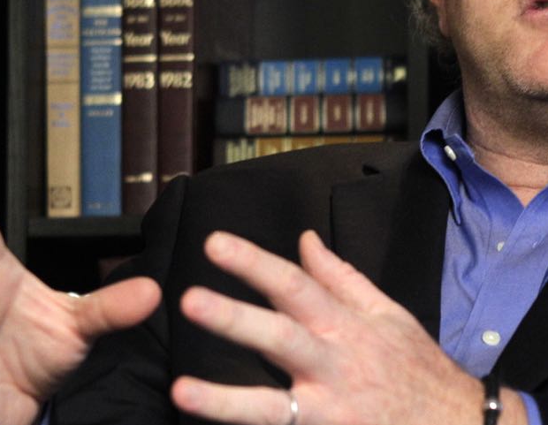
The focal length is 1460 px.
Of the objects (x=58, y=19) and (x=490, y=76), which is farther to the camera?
(x=58, y=19)

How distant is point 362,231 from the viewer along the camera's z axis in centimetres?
165

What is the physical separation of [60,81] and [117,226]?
25 centimetres

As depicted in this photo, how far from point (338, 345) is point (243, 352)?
0.60m

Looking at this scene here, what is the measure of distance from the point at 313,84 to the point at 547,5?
0.58 metres

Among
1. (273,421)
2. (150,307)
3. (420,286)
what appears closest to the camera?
(273,421)

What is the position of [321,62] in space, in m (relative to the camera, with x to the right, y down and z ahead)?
(0.07, -0.23, 2.20)

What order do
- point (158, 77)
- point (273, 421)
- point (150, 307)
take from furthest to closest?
point (158, 77)
point (150, 307)
point (273, 421)

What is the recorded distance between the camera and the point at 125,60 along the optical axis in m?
2.20

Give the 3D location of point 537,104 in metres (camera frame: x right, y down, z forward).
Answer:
(0.31, -0.13, 1.70)

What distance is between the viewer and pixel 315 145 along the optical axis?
2060 mm

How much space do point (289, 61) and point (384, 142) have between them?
1.54ft

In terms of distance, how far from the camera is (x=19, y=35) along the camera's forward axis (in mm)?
2197

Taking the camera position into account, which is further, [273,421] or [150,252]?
[150,252]

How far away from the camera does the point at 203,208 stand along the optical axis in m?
1.75

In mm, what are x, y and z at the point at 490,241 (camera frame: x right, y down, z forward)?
(243, 33, 1638)

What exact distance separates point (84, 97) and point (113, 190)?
149 mm

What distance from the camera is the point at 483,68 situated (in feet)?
5.71

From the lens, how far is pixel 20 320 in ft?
4.12

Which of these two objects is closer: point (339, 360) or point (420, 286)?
point (339, 360)

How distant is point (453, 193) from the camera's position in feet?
5.52

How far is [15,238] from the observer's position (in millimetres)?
2199

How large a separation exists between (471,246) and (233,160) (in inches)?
25.3
